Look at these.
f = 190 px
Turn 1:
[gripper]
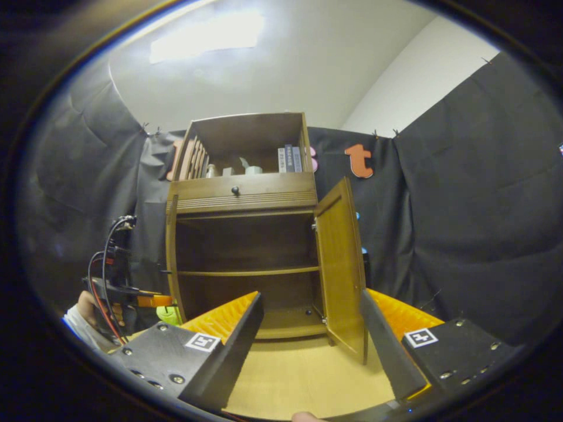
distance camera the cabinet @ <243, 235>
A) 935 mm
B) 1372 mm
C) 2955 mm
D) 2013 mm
A) 935 mm
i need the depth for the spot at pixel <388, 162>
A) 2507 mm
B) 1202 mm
B) 1202 mm
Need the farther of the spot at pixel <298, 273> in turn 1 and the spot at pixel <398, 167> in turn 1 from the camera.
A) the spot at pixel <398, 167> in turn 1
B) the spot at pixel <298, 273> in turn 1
A) the spot at pixel <398, 167> in turn 1
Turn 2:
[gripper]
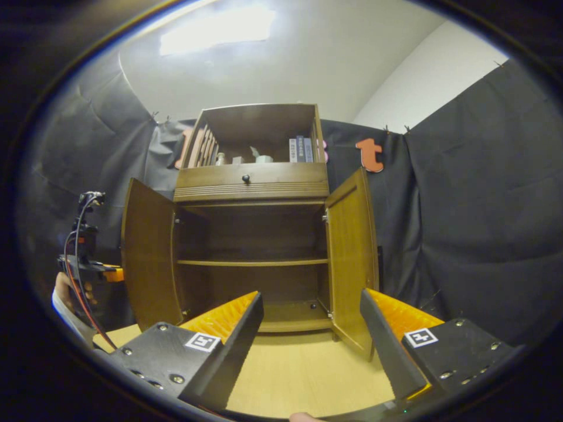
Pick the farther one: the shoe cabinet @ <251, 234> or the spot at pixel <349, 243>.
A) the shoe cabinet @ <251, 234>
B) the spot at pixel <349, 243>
A) the shoe cabinet @ <251, 234>
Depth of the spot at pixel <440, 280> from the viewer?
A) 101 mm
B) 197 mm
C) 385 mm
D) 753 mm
D) 753 mm
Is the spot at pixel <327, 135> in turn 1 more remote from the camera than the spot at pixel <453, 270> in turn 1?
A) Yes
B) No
A) Yes
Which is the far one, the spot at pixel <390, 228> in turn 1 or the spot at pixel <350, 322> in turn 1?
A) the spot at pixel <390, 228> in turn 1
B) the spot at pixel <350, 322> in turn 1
A) the spot at pixel <390, 228> in turn 1
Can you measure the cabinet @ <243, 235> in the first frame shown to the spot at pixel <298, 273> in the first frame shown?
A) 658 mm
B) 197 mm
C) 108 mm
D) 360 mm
D) 360 mm
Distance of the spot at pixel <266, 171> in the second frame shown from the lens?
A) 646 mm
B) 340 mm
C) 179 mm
A) 646 mm
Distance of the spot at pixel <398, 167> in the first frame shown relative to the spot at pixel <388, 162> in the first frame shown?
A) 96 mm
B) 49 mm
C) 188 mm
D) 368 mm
A) 96 mm
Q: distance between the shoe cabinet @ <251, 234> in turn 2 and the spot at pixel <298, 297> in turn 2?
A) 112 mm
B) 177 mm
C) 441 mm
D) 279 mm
C) 441 mm
